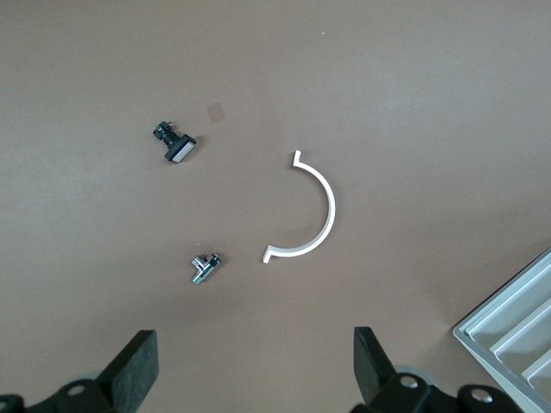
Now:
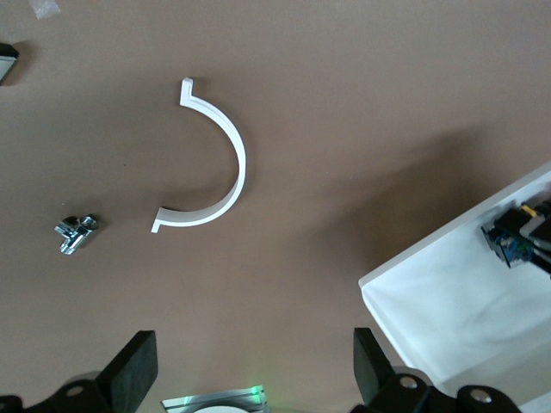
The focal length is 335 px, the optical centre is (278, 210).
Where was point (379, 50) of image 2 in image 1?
[419, 128]
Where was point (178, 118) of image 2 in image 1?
[288, 178]
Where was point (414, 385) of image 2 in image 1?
on the gripper
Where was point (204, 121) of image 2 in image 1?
[305, 179]
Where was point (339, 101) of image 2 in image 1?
[396, 161]
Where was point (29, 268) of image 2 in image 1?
[161, 301]
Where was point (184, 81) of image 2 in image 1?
[296, 151]
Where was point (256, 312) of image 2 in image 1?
[341, 347]
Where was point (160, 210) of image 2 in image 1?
[269, 246]
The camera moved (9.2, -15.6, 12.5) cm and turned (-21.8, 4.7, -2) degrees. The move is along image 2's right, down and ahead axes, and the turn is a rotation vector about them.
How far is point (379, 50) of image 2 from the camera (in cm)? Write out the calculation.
Match in image 1: (419, 128)
Lens distortion: small
Without the rotation = (419, 128) rotated by (21.8, -4.7, 2) degrees = (416, -17)
Disparity in y = -17 - 50 = -67 px
Pixels from centre = -17 - 210 = -227 px
Depth = (focal length * move down - pixels from centre * move ahead) / disparity = (335 * (-15.6) - (-227) * 12.5) / (-67) = (-5226 - (-2837.5)) / (-67) = -2388.5 / (-67) = 35.6 cm
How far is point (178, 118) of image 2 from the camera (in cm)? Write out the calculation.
Match in image 1: (288, 178)
Lens distortion: small
Without the rotation = (288, 178) rotated by (21.8, -4.7, 2) degrees = (263, 37)
Disparity in x = 263 - 178 = 85 px
Pixels from centre = 263 - 278 = -15 px
Depth = (focal length * move right - pixels from centre * move ahead) / disparity = (335 * 9.2 - (-15) * 12.5) / 85 = (3082 - (-187.5)) / 85 = 3269.5 / 85 = 38.5 cm
